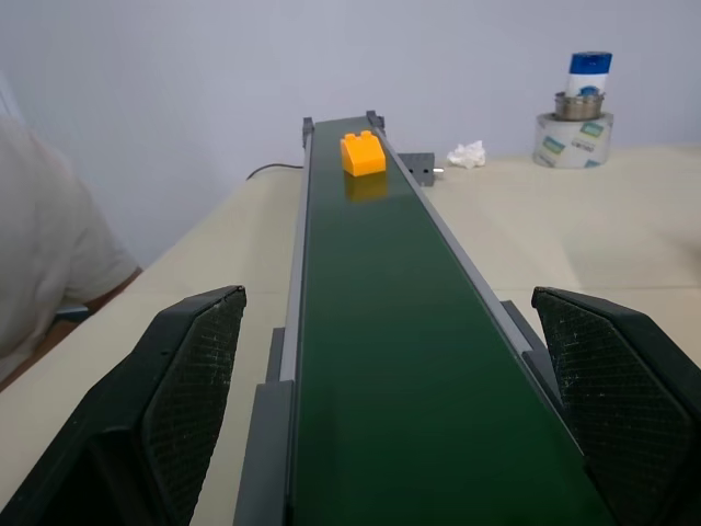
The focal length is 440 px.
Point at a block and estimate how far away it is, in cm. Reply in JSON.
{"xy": [362, 150], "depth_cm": 37.1}
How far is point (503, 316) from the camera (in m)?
0.168
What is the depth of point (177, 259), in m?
0.455
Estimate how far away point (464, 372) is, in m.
0.140
